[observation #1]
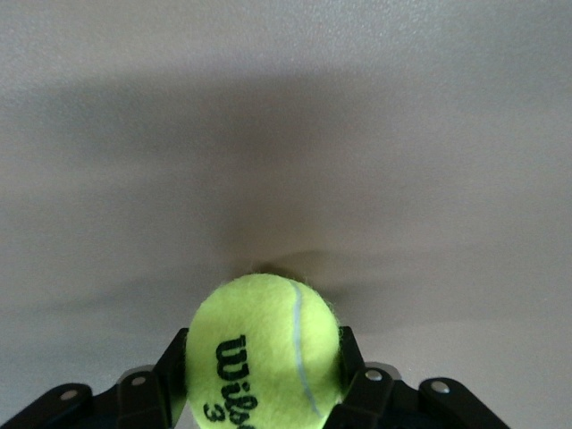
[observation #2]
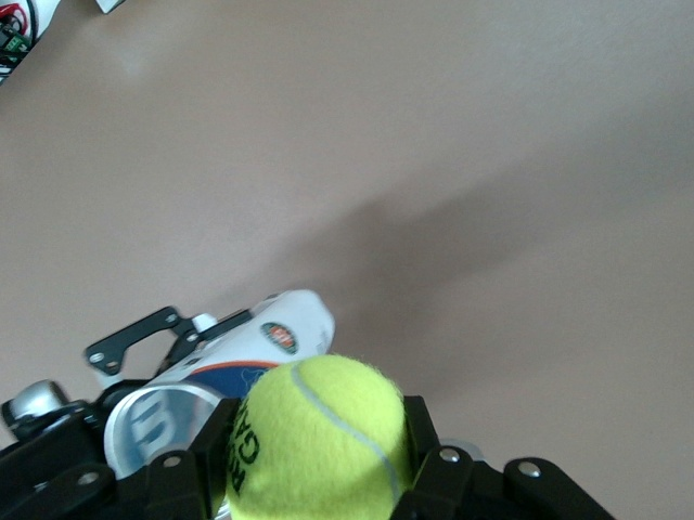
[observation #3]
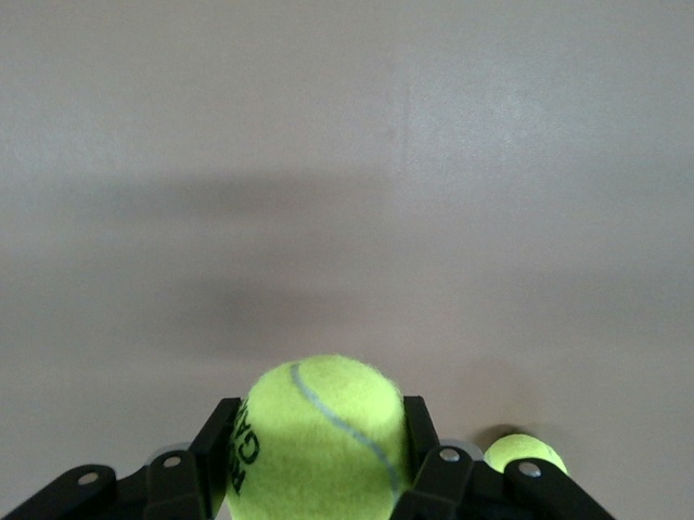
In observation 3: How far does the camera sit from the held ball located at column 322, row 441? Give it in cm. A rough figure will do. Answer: 12cm
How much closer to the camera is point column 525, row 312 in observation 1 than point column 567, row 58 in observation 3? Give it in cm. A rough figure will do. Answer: 12cm
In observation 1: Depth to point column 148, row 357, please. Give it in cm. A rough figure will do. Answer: 19cm
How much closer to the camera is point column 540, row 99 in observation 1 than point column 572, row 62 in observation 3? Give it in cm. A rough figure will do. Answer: 16cm
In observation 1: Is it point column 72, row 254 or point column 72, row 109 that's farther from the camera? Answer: Point column 72, row 254
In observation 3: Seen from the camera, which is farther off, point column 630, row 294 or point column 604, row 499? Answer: Point column 604, row 499
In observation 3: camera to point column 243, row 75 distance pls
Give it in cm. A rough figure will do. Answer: 30cm
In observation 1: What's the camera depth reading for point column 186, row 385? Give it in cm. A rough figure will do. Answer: 13cm
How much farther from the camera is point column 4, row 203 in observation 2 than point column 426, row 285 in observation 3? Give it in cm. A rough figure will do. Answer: 22cm
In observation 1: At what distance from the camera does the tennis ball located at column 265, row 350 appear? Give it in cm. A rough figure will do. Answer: 12cm
